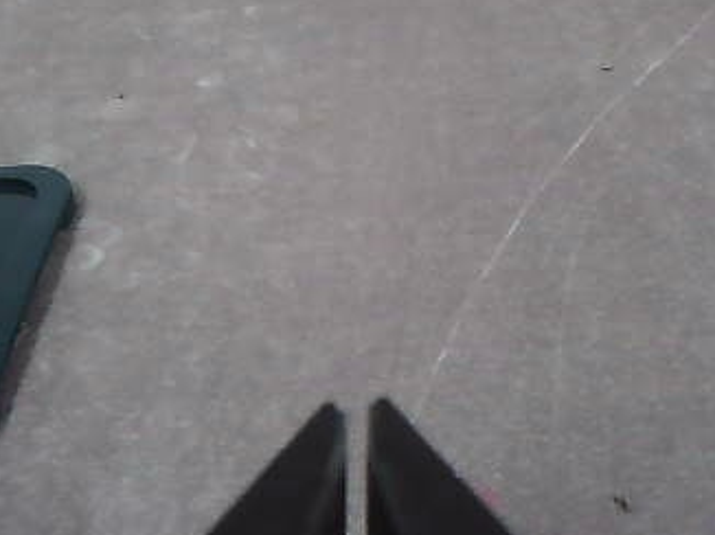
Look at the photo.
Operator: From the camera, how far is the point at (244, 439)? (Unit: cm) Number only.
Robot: 28.1
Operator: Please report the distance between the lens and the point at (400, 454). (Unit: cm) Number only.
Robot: 10.6
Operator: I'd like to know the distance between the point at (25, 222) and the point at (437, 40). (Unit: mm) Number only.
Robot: 227
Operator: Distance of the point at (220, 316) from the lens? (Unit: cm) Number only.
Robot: 32.4
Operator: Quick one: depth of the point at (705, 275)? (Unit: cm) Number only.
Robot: 33.2
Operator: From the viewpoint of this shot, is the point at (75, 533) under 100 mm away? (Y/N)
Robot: N
